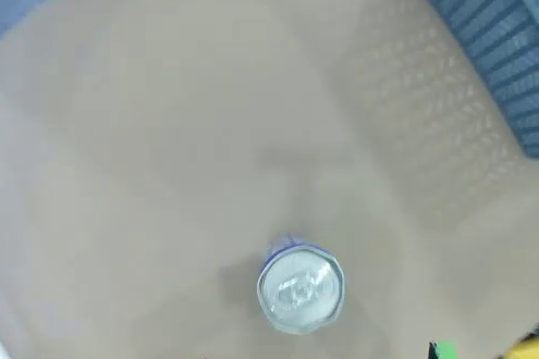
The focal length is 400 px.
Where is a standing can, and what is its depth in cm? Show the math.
Location: (302, 289)
Edges: (289, 333), (312, 244)
Apparent span = sqrt((312 - 289)**2 + (333 - 244)**2) = 92 px
Real span ~ 5.4 cm
Distance = focal length * real span / apparent span = 400 * 5.4 / 92 = 23.5 cm
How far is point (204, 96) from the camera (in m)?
0.334
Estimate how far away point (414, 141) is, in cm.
35.0
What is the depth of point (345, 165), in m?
0.348
